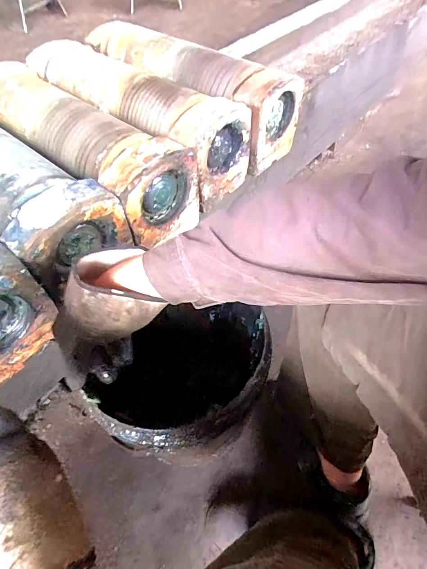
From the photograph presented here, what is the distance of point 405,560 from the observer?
612 millimetres

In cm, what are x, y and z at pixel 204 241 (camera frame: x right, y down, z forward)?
(-0.9, -4.3, 33.9)

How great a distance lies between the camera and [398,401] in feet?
1.200

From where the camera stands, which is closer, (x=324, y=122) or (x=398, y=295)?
(x=398, y=295)

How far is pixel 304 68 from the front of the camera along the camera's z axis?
57.80 inches

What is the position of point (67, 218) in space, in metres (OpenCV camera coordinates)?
(-0.194, -0.088, 0.453)

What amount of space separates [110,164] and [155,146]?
0.075 metres

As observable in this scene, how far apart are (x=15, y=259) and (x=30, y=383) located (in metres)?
0.401

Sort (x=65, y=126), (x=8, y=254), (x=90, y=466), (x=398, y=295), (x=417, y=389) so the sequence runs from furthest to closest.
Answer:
(x=90, y=466)
(x=65, y=126)
(x=8, y=254)
(x=417, y=389)
(x=398, y=295)

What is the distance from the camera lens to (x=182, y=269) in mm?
354

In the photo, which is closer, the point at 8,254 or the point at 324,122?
the point at 8,254

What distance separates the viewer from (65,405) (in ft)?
2.580

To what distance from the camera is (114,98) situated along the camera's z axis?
2.237 ft

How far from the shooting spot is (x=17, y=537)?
0.173 metres

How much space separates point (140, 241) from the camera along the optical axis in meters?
0.586

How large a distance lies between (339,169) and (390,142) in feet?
0.863

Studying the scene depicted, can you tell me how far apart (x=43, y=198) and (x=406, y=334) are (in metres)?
0.480

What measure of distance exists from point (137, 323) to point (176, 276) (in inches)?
3.28

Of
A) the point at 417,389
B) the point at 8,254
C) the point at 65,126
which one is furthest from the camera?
the point at 65,126

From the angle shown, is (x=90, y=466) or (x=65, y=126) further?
(x=90, y=466)

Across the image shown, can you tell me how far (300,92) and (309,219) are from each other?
59.3 cm

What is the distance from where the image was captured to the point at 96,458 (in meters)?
0.716

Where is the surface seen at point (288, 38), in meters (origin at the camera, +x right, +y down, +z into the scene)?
(0.301, -0.988, 1.372)
